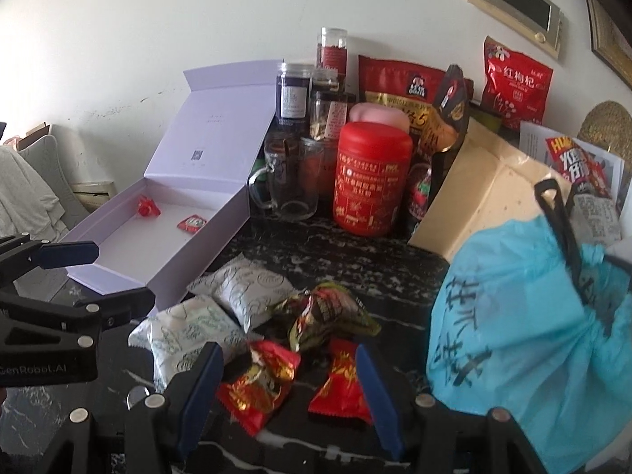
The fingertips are 11.6 cm off the tabletop.
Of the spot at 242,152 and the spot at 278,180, the spot at 278,180 is lower.
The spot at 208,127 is 12.6 cm above the tabletop.
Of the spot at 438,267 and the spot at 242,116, the spot at 242,116 is higher.
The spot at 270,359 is 2.9 cm above the tabletop.
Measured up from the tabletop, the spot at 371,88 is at 19.5 cm.
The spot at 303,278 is 0.0 cm above the tabletop.
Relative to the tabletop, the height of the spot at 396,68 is 24.6 cm.
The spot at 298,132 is 11.7 cm above the tabletop.
